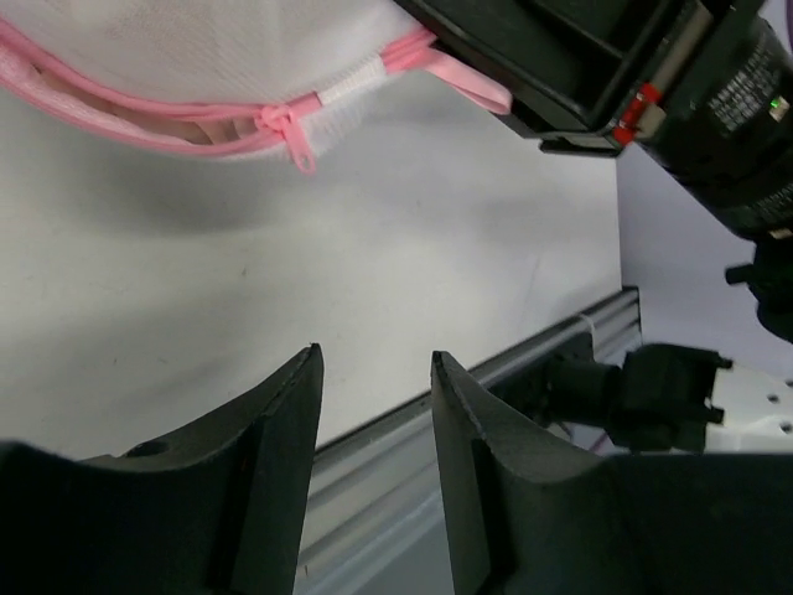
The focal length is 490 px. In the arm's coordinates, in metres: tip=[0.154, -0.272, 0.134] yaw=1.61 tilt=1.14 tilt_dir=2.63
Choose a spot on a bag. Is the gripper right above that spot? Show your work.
Bag: pixel (221, 79)
Where the gripper would land: (191, 335)
Error right in the image ≈ -0.041 m (as if seen from straight overhead; perspective puts the point's pixel right of the landing spot)
Error up in the image ≈ 0.078 m
Image right, in the arm's axes = (cos(yaw), sin(yaw)) = (cos(1.61), sin(1.61)) = (-0.039, 0.999)
Image up, in the arm's axes = (-sin(yaw), cos(yaw)) = (-0.999, -0.039)
Move = error right * image right + error up * image up = -0.041 * (-0.039, 0.999) + 0.078 * (-0.999, -0.039) = (-0.076, -0.044) m
Goal = tip + move = (0.154, -0.272) + (-0.076, -0.044) = (0.078, -0.316) m
Distance to move = sqrt((-0.076)^2 + (-0.044)^2) = 0.088 m
Lined up (within 0.02 m)? 0.088 >= 0.02, so no
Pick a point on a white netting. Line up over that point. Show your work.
White netting: pixel (161, 50)
Where the gripper would land: (191, 335)
Error right in the image ≈ -0.056 m
Error up in the image ≈ 0.082 m
Image right, in the arm's axes = (cos(yaw), sin(yaw)) = (cos(1.61), sin(1.61)) = (-0.039, 0.999)
Image up, in the arm's axes = (-sin(yaw), cos(yaw)) = (-0.999, -0.039)
Move = error right * image right + error up * image up = -0.056 * (-0.039, 0.999) + 0.082 * (-0.999, -0.039) = (-0.080, -0.059) m
Goal = tip + move = (0.154, -0.272) + (-0.080, -0.059) = (0.074, -0.331) m
Distance to move = sqrt((-0.080)^2 + (-0.059)^2) = 0.099 m
Already lined up (within 0.02 m)? 0.099 >= 0.02, so no
